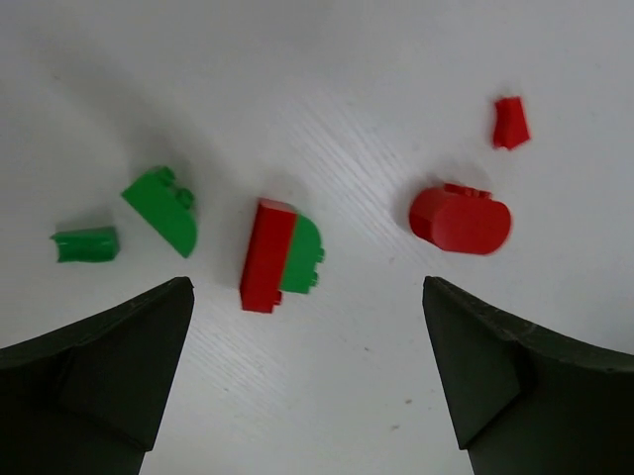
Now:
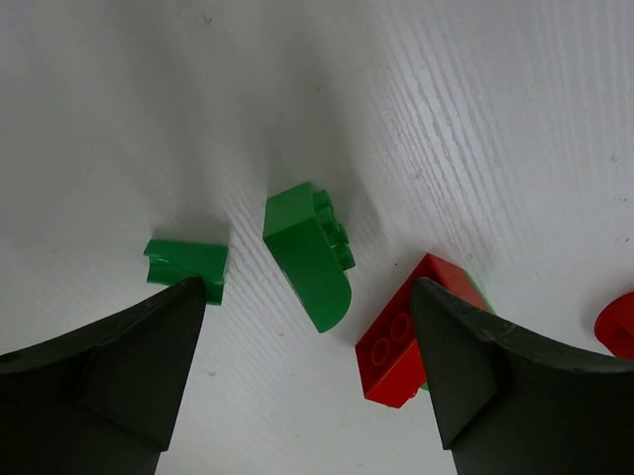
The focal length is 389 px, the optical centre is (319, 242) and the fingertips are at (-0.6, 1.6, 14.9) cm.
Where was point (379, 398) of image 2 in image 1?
[251, 307]
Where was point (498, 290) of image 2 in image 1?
[322, 212]
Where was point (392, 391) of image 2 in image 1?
[260, 299]
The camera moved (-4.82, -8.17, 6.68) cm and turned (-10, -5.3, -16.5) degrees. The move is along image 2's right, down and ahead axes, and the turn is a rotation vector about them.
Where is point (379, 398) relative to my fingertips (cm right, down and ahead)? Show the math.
Same point in image 1: (251, 307)
Lens distortion: small
Corrected for the turn = (251, 307) rotated by (10, 5.3, 16.5) degrees = (282, 223)
Disparity in y = 223 - 398 = -175 px
Pixels from centre = 223 - 242 = -19 px
Depth = (focal length * move down - pixels from centre * move ahead) / disparity = (389 * (-8.17) - (-19) * 6.68) / (-175) = (-3178.13 - (-126.92)) / (-175) = -3051.21 / (-175) = 17.4 cm
Right of the camera = (x - centre x) * depth / focal length = (379 - 319) * 17.4 / 389 = 2.7 cm
Down from the camera = (y - centre y) * depth / focal length = (398 - 242) * 17.4 / 389 = 7.0 cm
From the fingertips = (right, down, depth) - fingertips = (2.7, 7.0, 17.4) - (-0.6, 1.6, 14.9) = (3.3, 5.4, 2.5) cm
Would the fingertips close on that exact spot? no
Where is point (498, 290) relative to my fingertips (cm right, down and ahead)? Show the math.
Same point in image 1: (322, 212)
Lens distortion: small
Corrected for the turn = (322, 212) rotated by (10, 5.3, 16.5) degrees = (377, 150)
Disparity in y = 150 - 290 = -140 px
Pixels from centre = 150 - 242 = -92 px
Depth = (focal length * move down - pixels from centre * move ahead) / disparity = (389 * (-8.17) - (-92) * 6.68) / (-140) = (-3178.13 - (-614.56)) / (-140) = -2563.57 / (-140) = 18.3 cm
Right of the camera = (x - centre x) * depth / focal length = (498 - 319) * 18.3 / 389 = 8.4 cm
Down from the camera = (y - centre y) * depth / focal length = (290 - 242) * 18.3 / 389 = 2.3 cm
From the fingertips = (right, down, depth) - fingertips = (8.4, 2.3, 18.3) - (-0.6, 1.6, 14.9) = (9.0, 0.7, 3.4) cm
Would the fingertips close on that exact spot? no
